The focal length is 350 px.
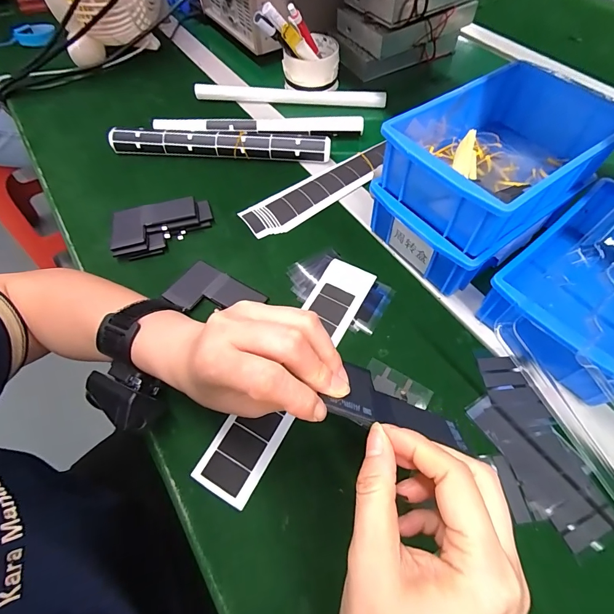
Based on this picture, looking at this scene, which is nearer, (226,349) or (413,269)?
(226,349)

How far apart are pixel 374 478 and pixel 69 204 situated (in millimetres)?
487

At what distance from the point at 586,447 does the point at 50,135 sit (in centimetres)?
74.8

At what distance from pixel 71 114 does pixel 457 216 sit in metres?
0.593

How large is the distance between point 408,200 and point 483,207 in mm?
86

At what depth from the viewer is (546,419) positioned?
29.7cm

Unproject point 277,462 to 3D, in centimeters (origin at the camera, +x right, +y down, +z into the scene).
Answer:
(-2.4, 12.8, 28.7)

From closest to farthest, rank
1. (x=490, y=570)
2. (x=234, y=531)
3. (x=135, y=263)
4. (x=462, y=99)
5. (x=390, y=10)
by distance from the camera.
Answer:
(x=490, y=570), (x=234, y=531), (x=462, y=99), (x=135, y=263), (x=390, y=10)

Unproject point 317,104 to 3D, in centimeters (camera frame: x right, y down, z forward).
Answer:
(1.6, -31.8, 55.3)

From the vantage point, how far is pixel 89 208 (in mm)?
443

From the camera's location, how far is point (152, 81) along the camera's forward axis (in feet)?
1.993

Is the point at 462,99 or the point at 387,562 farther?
the point at 462,99

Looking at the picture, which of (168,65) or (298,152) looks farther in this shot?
(168,65)

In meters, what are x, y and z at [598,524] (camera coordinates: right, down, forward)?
(0.217, 0.162, 0.261)

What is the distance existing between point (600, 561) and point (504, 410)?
11.3 cm

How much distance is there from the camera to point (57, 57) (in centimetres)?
58.0

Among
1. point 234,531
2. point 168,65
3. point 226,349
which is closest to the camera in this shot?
point 226,349

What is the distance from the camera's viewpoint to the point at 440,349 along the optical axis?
340 millimetres

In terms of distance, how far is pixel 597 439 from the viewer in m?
0.289

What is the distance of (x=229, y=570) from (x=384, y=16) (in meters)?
0.706

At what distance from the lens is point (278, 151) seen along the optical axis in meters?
0.464

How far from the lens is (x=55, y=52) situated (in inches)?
21.80

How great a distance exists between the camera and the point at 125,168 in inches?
19.08
